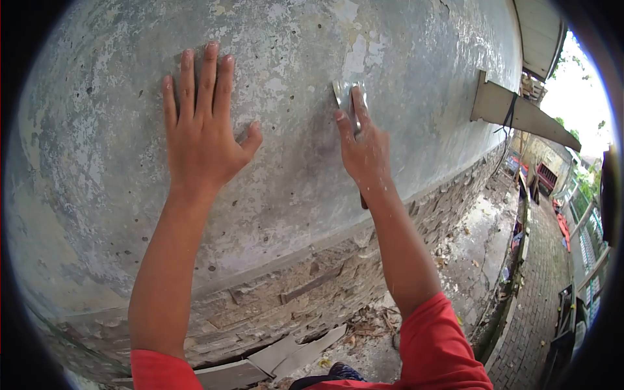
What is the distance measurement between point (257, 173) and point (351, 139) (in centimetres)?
13.7

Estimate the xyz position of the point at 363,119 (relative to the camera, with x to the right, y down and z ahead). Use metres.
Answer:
(0.071, -0.106, 0.258)

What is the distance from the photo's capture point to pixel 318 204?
37.9cm

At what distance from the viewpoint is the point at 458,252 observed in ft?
5.934

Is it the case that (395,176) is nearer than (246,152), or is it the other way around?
(246,152)

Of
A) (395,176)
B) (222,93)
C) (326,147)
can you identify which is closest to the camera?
(222,93)

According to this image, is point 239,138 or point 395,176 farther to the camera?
point 395,176

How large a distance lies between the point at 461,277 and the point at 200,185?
233.4 cm

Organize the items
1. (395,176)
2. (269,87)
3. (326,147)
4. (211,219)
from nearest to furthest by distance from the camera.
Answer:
1. (269,87)
2. (211,219)
3. (326,147)
4. (395,176)

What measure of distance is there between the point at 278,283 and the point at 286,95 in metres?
0.384

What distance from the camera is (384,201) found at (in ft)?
0.847

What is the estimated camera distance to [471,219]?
2247mm

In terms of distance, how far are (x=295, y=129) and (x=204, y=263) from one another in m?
0.274

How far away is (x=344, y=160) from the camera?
0.275m

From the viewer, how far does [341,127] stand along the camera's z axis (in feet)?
0.874

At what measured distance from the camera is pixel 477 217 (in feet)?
7.508

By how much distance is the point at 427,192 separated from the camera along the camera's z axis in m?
0.654

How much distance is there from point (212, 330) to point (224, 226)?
36.8cm

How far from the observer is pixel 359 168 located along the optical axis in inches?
10.35

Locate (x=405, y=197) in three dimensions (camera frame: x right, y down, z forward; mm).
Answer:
(300, 5, 598)

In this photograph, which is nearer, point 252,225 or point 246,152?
point 246,152

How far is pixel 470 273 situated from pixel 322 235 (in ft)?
7.235

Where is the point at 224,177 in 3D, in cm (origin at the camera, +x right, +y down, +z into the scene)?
(-9.7, -2.1, 20.6)
